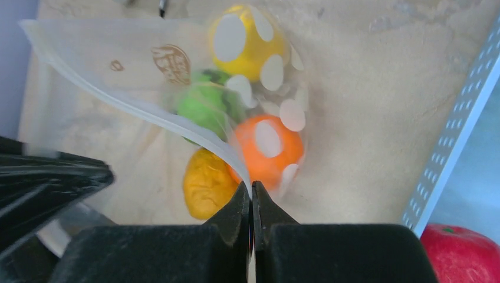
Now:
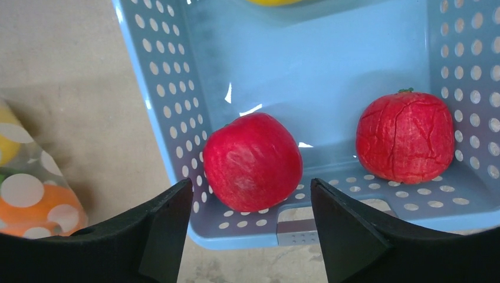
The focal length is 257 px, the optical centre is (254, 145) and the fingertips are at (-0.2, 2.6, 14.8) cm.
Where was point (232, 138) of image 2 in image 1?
[478, 258]
